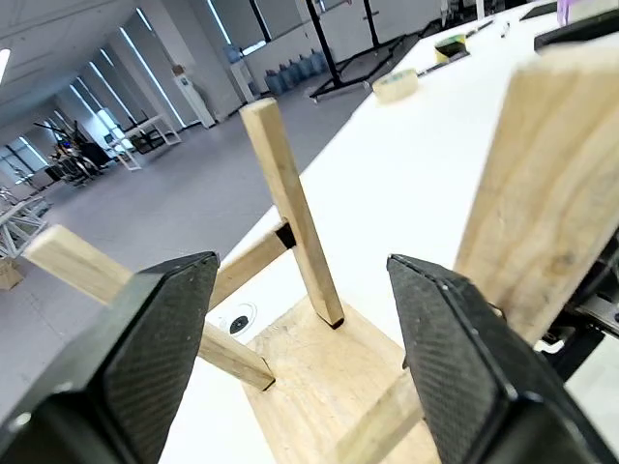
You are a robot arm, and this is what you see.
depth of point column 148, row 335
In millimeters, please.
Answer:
61 mm
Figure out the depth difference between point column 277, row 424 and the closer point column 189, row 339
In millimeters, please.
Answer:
187 mm
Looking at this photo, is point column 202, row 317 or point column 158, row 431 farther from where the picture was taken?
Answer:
point column 202, row 317
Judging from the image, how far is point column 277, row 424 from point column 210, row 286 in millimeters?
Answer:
226 mm
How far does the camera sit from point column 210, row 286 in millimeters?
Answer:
98 mm
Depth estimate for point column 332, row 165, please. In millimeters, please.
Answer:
652 mm
